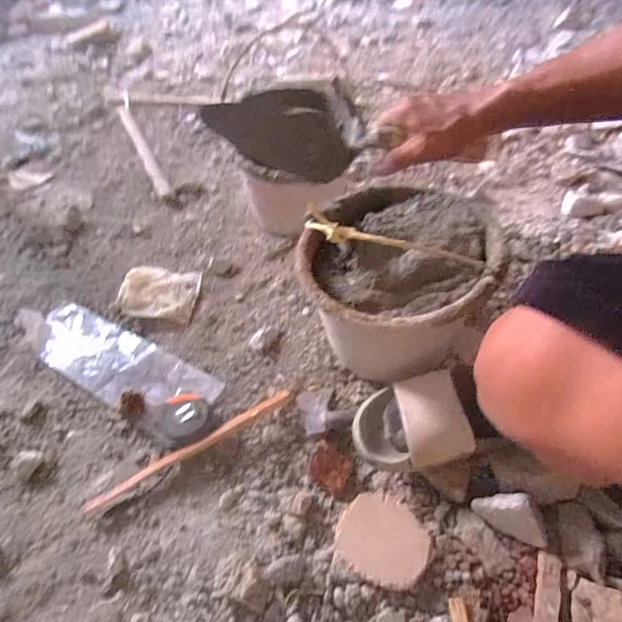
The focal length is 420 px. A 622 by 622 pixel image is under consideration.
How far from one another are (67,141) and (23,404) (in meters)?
0.831

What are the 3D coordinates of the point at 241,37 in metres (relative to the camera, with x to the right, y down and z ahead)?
(-0.295, -1.159, 1.794)

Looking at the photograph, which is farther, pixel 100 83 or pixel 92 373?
pixel 100 83

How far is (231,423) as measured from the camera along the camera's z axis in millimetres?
548

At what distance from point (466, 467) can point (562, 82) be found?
1.387 ft

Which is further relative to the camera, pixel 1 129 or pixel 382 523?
pixel 1 129

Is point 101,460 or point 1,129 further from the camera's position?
point 1,129

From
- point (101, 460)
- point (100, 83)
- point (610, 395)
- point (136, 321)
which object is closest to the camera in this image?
point (610, 395)

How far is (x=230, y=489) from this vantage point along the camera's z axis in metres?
0.515

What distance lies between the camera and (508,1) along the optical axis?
6.779 ft

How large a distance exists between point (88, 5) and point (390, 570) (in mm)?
2882

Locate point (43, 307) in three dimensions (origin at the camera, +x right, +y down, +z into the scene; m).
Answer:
(-0.459, -0.007, 0.727)

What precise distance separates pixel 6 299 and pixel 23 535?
421mm

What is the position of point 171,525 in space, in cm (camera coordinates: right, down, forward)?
(-15.9, 24.4, 48.3)

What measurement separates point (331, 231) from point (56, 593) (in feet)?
1.532

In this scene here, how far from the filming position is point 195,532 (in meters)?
0.477

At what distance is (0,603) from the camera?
0.430 m

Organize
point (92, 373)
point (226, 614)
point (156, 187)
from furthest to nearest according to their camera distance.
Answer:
point (156, 187)
point (92, 373)
point (226, 614)

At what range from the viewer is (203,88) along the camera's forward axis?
1.392 metres

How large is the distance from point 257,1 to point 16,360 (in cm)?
252.0

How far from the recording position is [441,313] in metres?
0.463

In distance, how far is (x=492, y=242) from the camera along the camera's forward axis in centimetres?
55.1

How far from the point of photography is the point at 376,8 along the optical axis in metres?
2.152
